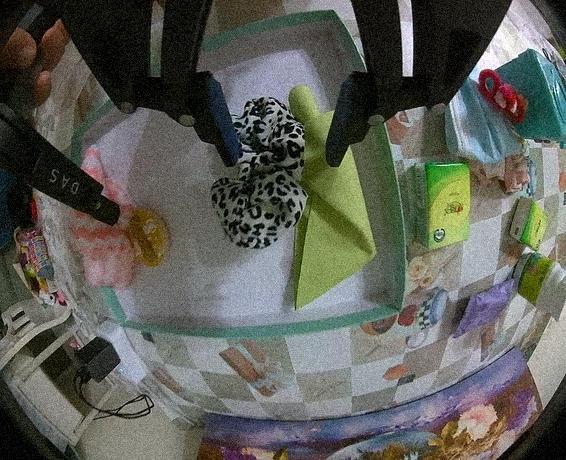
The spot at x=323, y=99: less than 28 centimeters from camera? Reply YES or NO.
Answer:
YES.
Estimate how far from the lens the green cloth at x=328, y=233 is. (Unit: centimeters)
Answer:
14.7 centimeters.
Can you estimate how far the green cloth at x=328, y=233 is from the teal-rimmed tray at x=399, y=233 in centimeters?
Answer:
4.9 centimeters.
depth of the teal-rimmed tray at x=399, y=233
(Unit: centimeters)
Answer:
13.0 centimeters.
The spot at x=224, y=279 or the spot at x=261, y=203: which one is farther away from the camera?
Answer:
The spot at x=224, y=279.
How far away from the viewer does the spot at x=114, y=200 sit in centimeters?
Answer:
15.5 centimeters.
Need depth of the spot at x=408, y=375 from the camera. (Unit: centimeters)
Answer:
18.4 centimeters.
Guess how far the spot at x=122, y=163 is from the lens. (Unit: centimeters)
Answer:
17.2 centimeters.
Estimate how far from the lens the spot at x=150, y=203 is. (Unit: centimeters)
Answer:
17.4 centimeters.
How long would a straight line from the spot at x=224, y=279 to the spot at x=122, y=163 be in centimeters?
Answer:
15.7 centimeters.
